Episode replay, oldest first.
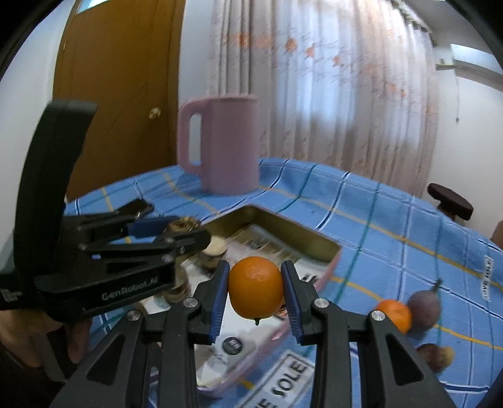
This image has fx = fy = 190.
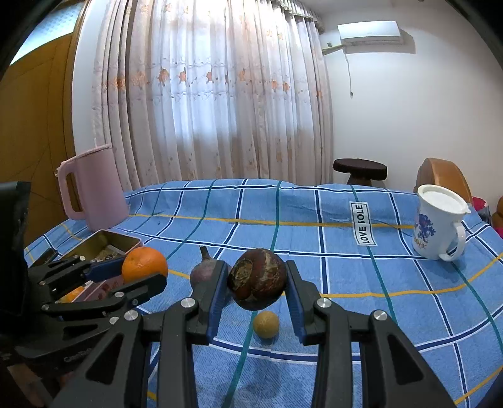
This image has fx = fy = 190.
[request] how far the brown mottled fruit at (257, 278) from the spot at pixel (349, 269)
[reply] Around 18.4 cm
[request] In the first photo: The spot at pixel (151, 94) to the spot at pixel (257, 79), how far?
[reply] Around 56.6 cm
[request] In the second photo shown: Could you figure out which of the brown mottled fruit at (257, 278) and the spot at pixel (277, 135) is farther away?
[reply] The spot at pixel (277, 135)
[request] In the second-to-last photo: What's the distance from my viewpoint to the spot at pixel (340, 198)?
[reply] Around 36.1 cm
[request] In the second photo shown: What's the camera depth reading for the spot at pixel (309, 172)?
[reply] Around 204.7 cm
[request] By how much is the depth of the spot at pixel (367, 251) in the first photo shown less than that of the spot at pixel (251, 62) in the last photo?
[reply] 92.2 cm
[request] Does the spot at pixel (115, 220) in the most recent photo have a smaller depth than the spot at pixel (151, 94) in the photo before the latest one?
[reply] Yes
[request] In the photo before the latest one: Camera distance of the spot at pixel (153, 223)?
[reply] Around 16.3 cm
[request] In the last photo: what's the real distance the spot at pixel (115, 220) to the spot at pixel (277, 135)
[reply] Around 150.0 cm
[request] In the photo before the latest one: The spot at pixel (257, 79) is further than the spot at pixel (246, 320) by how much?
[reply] Around 65.9 cm
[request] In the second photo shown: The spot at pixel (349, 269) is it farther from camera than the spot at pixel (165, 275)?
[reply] Yes
